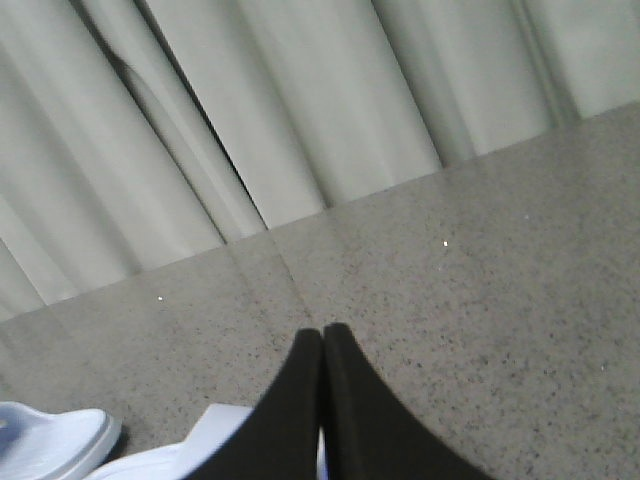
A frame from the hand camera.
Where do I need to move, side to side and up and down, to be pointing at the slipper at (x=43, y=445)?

left: 235 millimetres and down: 247 millimetres

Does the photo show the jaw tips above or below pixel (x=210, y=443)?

above

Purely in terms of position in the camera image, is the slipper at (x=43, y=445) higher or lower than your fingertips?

lower

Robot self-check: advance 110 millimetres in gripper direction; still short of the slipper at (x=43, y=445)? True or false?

true

